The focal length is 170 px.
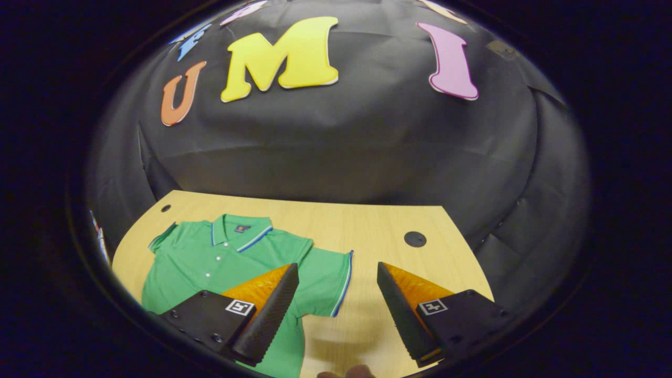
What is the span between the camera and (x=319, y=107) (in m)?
0.350

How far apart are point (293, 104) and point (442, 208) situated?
1.761 ft

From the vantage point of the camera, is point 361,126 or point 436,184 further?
point 436,184

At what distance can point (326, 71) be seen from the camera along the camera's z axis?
0.977 feet

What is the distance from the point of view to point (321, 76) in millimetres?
306

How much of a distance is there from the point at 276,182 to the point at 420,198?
43.6 centimetres

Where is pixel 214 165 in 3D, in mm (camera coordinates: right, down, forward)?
(-417, -108, 457)

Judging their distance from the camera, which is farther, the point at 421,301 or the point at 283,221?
the point at 283,221

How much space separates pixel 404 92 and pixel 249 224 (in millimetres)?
531

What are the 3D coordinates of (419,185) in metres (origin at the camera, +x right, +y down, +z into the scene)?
(0.234, -0.027, 0.435)

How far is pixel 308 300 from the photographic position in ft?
0.721

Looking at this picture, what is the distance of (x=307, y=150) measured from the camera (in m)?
0.413

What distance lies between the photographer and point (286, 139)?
15.81 inches

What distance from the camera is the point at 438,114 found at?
0.313 m

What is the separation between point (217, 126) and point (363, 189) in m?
0.508

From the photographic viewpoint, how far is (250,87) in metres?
0.326

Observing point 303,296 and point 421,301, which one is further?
point 303,296
